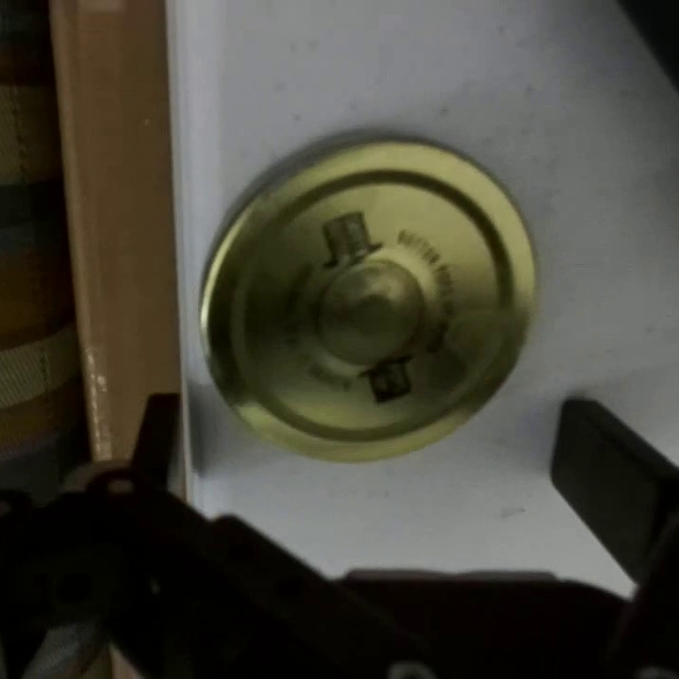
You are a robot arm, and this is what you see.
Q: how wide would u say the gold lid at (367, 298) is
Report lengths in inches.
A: 2.6 in
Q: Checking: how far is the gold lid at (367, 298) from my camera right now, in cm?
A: 13.5 cm
